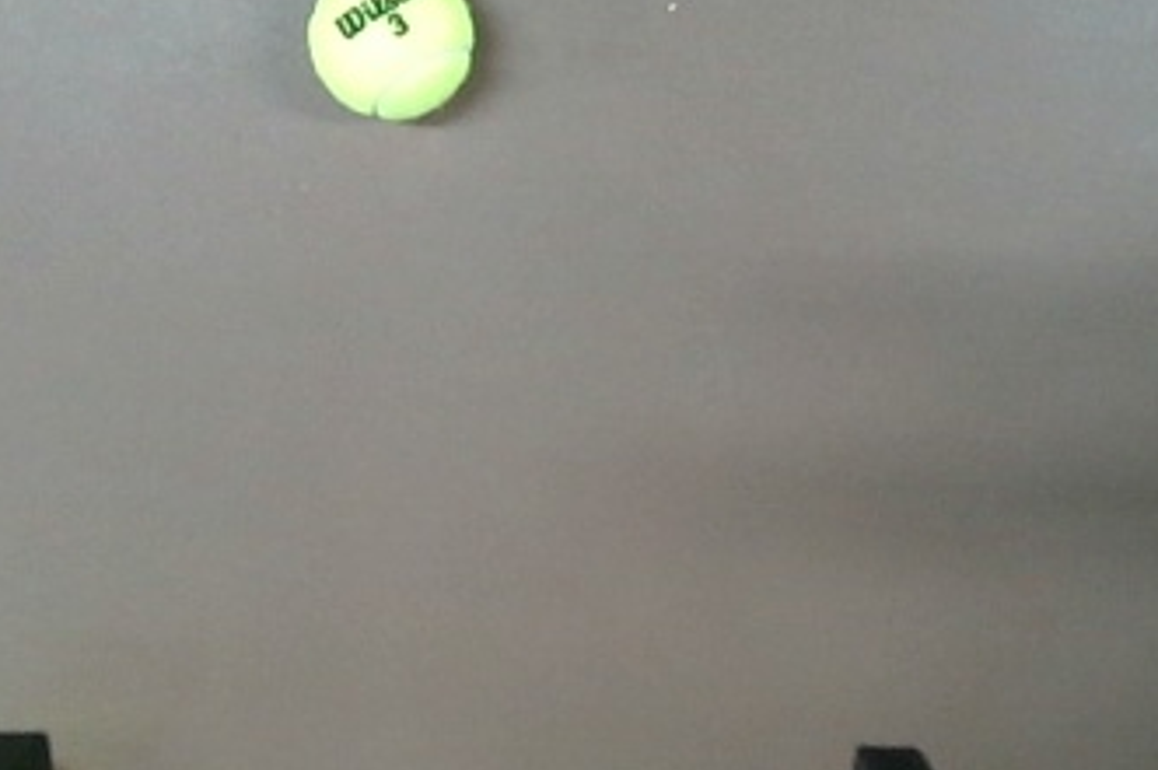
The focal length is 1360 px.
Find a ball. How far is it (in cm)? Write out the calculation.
Location: (393, 22)
Endpoints: (309, 38), (474, 38)
Size in the image = 474 − 309 = 165 px
True size ≈ 6.7 cm
Distance = focal length × true size / size in the image = 1360 × 6.7 / 165 = 55.2 cm
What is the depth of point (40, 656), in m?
0.649
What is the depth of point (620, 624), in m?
0.644
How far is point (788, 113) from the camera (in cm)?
60.8
